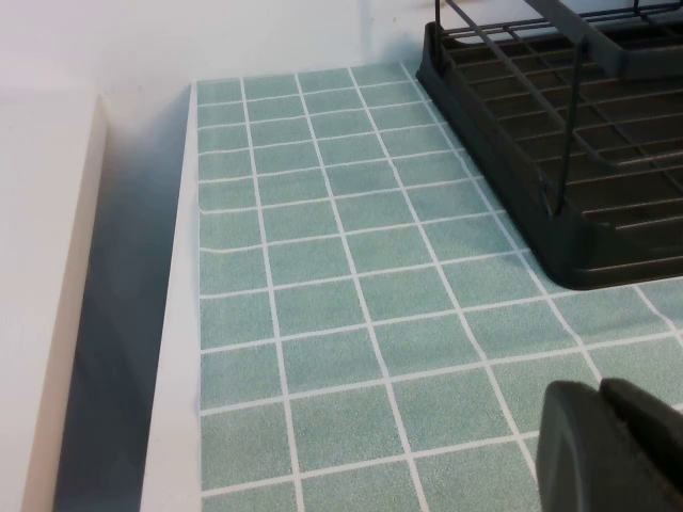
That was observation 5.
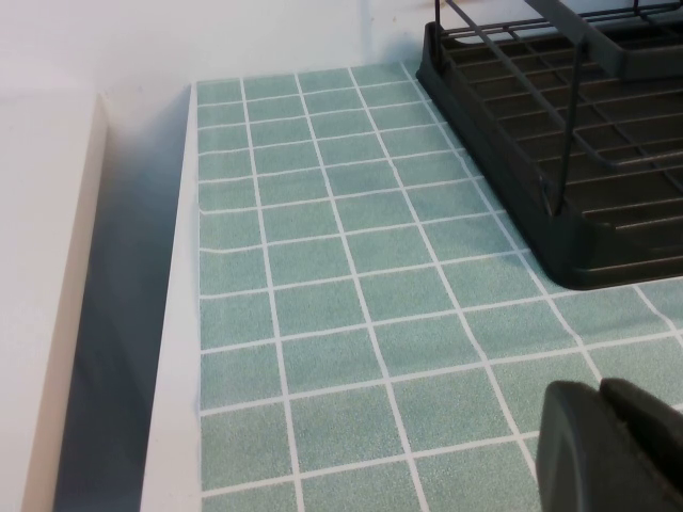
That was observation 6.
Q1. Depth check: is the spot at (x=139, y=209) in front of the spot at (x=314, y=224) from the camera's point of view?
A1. no

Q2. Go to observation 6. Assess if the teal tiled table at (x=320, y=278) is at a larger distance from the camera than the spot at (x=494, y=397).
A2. yes

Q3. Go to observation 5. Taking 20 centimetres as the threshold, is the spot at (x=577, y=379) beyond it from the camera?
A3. yes

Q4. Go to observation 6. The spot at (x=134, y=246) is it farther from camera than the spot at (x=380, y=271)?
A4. yes

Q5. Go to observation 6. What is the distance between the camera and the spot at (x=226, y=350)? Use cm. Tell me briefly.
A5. About 33 centimetres.

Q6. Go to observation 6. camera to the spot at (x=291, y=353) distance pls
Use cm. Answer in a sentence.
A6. It's about 33 centimetres away.

